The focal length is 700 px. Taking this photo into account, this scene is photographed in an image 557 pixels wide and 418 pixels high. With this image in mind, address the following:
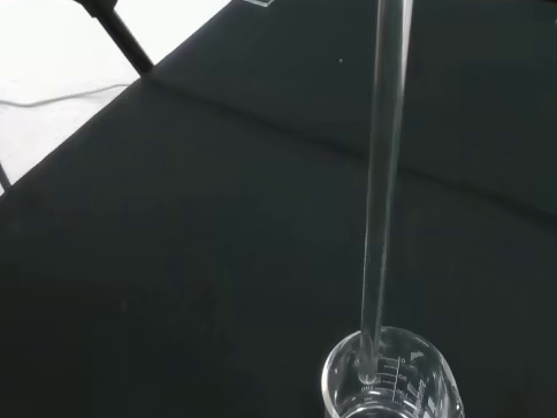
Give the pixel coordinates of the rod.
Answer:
(388,142)

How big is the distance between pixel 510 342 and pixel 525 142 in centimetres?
21.8

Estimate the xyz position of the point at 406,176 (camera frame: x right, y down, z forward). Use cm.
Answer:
(11.0, -2.8, 59.6)

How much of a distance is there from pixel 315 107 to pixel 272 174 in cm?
10.0

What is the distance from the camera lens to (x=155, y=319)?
0.51 meters

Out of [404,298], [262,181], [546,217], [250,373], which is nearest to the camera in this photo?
[250,373]

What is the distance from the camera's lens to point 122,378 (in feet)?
1.56

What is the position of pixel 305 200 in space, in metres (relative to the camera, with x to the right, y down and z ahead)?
(0.022, -0.007, 0.582)

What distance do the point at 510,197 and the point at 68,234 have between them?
0.36 meters

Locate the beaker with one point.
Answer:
[390, 405]

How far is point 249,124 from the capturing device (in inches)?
25.72

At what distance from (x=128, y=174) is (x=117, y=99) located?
0.11 metres

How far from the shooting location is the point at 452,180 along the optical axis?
592mm

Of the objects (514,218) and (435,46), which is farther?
(435,46)

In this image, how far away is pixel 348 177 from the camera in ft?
1.97

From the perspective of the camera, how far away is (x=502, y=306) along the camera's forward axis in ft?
1.64

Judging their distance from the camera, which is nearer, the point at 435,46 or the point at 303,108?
the point at 303,108

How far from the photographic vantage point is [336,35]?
0.76m

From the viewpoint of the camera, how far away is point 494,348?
47.6 centimetres
